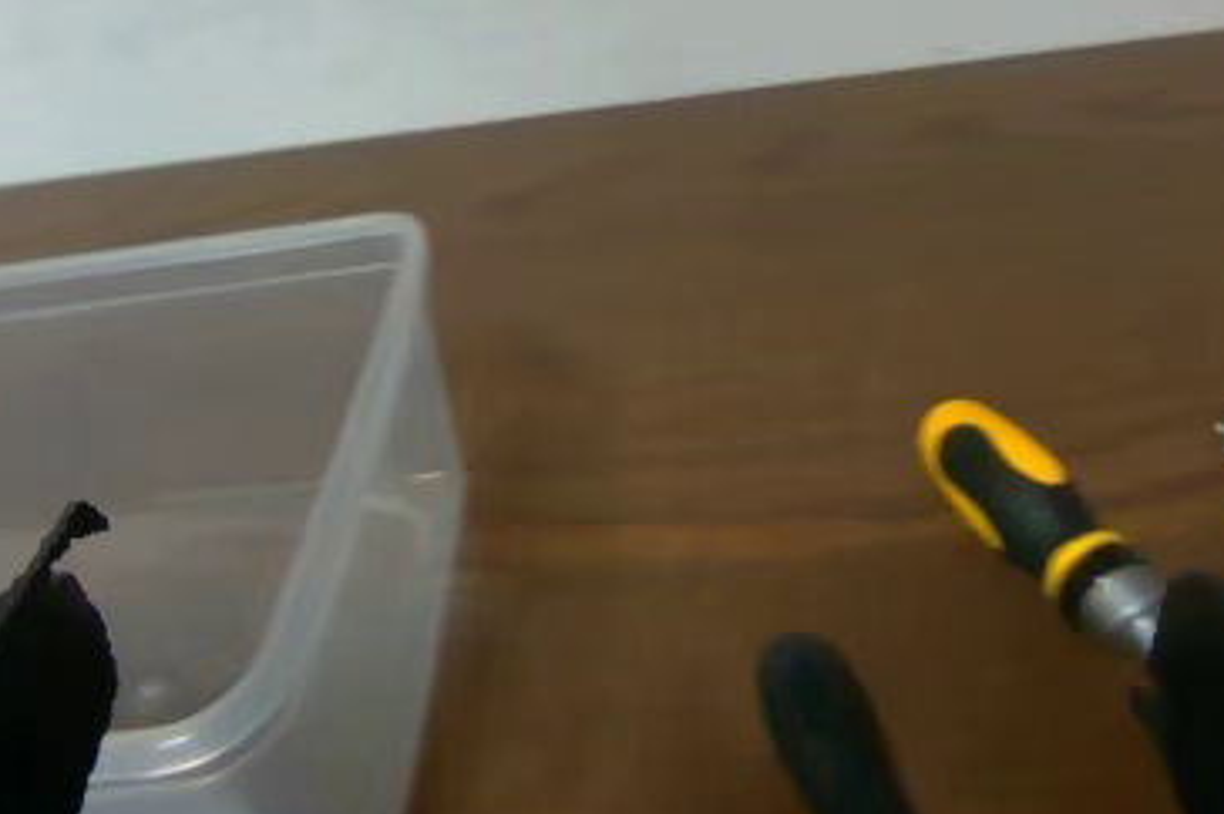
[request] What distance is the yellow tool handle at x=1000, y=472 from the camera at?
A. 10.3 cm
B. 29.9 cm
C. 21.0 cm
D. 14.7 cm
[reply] B.
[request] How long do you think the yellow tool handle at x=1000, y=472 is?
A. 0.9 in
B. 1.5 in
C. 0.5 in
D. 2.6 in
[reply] D.
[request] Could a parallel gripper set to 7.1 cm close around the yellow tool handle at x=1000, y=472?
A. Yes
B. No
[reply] A.
